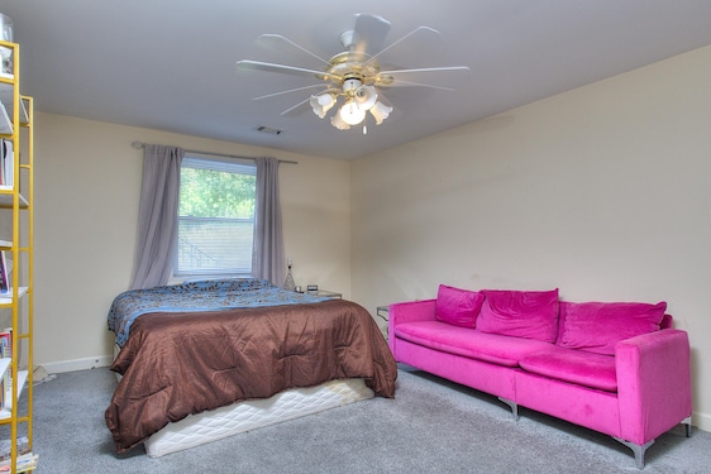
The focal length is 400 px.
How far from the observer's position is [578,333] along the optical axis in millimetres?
2738

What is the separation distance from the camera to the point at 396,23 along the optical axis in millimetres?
2210

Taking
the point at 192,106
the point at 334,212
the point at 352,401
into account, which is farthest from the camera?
the point at 334,212

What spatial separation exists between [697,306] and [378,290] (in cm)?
314

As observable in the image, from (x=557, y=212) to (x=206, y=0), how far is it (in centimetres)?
286

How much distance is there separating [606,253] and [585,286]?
296 mm

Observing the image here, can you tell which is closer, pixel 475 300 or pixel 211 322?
pixel 211 322

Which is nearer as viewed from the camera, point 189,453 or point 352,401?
point 189,453

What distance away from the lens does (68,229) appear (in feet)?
12.1

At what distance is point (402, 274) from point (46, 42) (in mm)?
3724

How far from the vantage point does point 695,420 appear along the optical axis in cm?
250

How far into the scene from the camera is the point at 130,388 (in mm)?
2045

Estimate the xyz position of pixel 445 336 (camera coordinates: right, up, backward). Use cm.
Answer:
(71, -79, -313)

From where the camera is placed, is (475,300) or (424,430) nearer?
(424,430)

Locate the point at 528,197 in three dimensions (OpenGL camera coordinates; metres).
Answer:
(1.48, 0.33, -3.44)

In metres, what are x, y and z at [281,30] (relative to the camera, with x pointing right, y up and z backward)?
(-0.42, 1.17, -2.27)

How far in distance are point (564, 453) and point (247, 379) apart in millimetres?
1839

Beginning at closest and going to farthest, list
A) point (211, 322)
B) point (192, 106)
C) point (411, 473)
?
point (411, 473) < point (211, 322) < point (192, 106)

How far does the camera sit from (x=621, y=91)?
286cm

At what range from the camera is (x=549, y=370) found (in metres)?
2.41

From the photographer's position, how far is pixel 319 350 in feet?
8.76

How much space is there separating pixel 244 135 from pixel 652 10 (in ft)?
11.7

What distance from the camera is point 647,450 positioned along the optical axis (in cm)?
220
